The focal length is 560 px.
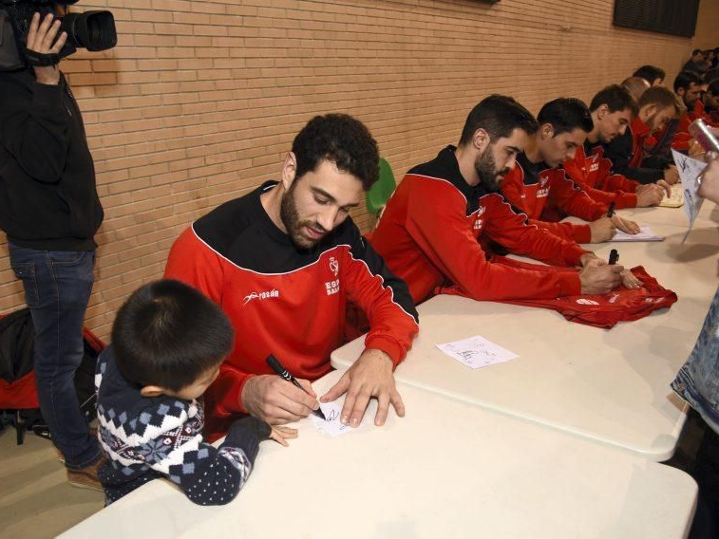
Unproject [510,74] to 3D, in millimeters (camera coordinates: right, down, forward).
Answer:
(1767, -2285, 6520)

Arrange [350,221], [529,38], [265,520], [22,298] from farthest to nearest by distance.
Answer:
[529,38] → [22,298] → [350,221] → [265,520]

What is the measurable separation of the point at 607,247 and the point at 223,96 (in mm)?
2299

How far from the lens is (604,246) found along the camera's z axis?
2687mm

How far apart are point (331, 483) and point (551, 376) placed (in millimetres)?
703

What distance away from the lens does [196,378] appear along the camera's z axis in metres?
1.07

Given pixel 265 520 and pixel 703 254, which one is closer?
pixel 265 520

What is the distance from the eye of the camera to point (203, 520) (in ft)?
3.27

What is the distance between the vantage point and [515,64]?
6.58 metres

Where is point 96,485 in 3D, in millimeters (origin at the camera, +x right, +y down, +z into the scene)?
(-1069, 878, 2244)

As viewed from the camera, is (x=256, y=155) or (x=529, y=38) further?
(x=529, y=38)

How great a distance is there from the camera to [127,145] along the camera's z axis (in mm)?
2883

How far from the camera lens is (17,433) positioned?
2535mm

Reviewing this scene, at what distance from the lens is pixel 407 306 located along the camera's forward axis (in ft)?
5.86

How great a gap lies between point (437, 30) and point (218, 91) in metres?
2.65

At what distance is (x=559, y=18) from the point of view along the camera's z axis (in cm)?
732

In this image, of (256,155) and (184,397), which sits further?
(256,155)

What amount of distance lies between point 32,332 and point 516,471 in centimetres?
228

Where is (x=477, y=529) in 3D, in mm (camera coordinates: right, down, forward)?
(208, 459, 982)

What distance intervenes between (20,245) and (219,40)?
180cm

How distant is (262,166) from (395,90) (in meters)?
1.69

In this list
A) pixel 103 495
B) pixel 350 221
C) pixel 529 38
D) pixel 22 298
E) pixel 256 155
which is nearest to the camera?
pixel 350 221

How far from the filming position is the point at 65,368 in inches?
84.5
